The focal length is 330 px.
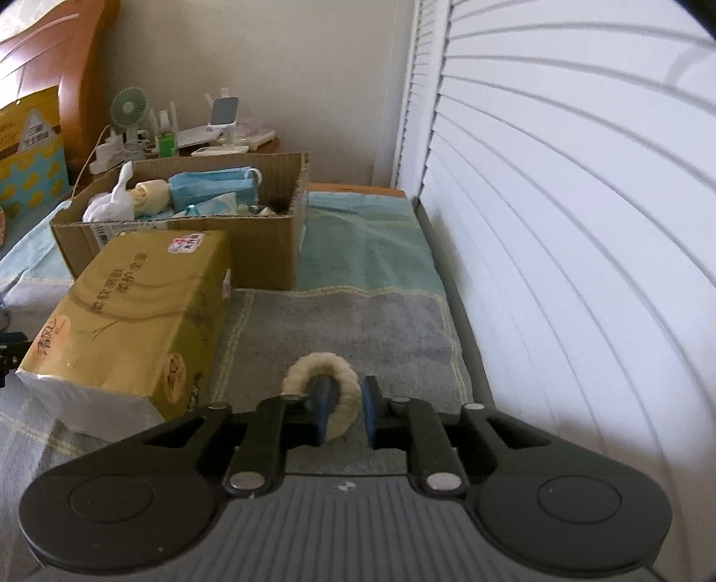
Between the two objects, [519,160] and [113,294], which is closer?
[113,294]

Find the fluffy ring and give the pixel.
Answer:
[334, 393]

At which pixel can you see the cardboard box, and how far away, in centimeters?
(267,251), 22.7 centimeters

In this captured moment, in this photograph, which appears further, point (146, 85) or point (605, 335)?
point (146, 85)

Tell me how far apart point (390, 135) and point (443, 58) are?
550 millimetres

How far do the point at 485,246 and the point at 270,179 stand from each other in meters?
0.216

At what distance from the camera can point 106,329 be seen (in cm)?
13.1

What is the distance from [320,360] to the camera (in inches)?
5.28

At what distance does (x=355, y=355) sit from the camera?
202 millimetres

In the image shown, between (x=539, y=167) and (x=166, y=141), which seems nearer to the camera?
(x=539, y=167)

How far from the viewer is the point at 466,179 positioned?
271 millimetres

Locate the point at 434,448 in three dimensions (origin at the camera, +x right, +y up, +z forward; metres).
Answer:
(0.020, -0.032, 0.068)

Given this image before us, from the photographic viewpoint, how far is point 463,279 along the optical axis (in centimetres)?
27.1

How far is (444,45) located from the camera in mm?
295

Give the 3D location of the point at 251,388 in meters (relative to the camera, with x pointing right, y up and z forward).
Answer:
(-0.055, -0.046, 0.182)

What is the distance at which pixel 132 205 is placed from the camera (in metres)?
0.229

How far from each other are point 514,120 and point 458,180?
11.3 cm

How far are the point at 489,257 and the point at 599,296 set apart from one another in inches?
4.64

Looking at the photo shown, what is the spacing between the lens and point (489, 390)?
205 millimetres
